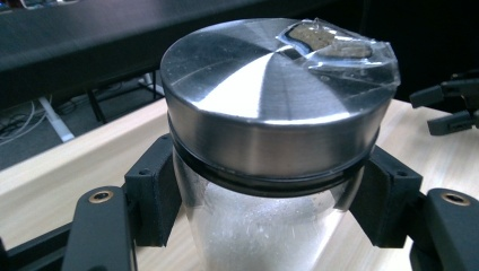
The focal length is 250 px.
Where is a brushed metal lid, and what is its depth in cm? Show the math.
Pixel: (280, 85)
Edge pixels: (166, 99), (390, 99)
Span in pixels = 390 - 166 = 224 px
Physical span ~ 5.3 cm
Distance from the camera = focal length * physical span / span in pixels = 250 * 5.3 / 224 = 5.9 cm
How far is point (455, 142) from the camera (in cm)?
32.3
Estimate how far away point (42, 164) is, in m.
0.332
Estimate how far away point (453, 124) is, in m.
0.295
